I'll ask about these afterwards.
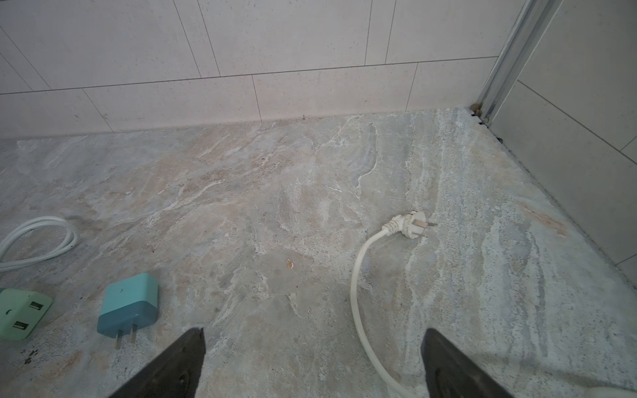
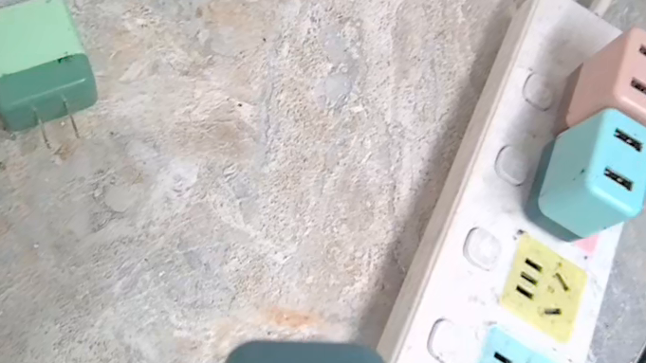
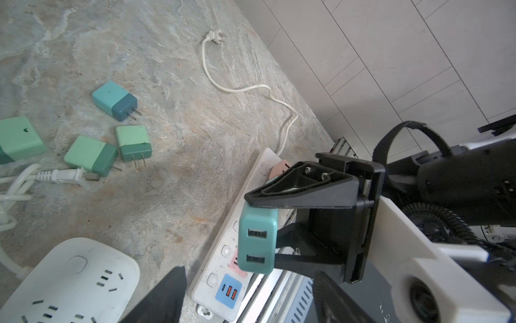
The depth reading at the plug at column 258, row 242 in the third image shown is twelve centimetres.
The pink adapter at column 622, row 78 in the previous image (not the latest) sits twenty-seven centimetres from the camera.
